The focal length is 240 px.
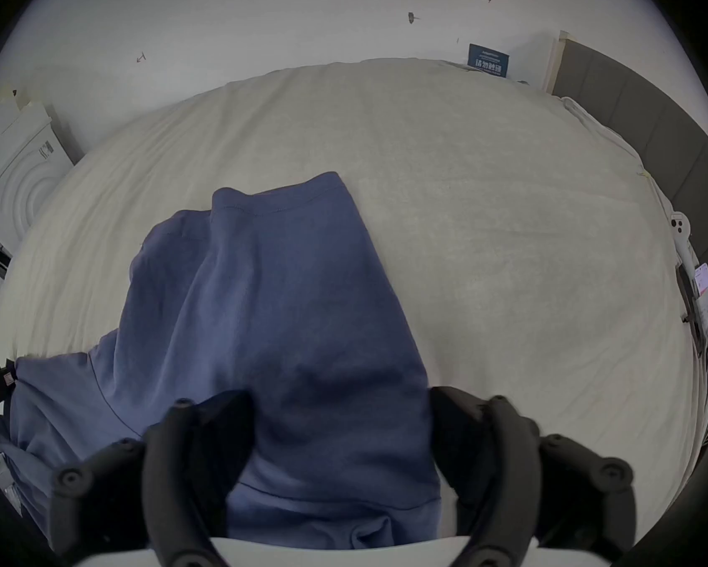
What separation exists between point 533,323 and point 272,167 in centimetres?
22.4

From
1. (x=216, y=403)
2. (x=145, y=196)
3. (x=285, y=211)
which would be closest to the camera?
(x=216, y=403)

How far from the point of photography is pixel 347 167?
177 mm

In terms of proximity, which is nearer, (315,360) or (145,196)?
(315,360)

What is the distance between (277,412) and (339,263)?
0.084 m

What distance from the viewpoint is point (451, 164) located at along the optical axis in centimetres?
18.1

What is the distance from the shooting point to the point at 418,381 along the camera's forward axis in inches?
4.10

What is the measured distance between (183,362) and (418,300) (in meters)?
0.137

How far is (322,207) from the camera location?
0.154m

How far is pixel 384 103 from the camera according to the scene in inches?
10.07

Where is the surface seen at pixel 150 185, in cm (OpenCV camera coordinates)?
(-23.2, -11.5, 19.1)

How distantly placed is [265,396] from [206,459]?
0.152 feet

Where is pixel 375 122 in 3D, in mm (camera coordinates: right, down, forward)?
(26, -176, 222)

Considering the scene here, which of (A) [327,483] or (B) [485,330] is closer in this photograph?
(A) [327,483]

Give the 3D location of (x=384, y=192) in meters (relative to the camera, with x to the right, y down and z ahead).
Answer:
(0.022, -0.065, 0.161)

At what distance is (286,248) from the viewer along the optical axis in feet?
0.455

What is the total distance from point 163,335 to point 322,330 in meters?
0.107

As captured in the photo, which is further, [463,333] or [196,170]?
[196,170]

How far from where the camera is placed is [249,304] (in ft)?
0.392

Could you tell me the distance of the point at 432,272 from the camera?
13.0 centimetres

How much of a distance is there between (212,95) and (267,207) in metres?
0.585

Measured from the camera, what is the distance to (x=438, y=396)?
97mm

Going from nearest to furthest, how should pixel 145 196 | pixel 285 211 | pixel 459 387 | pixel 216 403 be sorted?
pixel 216 403 → pixel 459 387 → pixel 285 211 → pixel 145 196
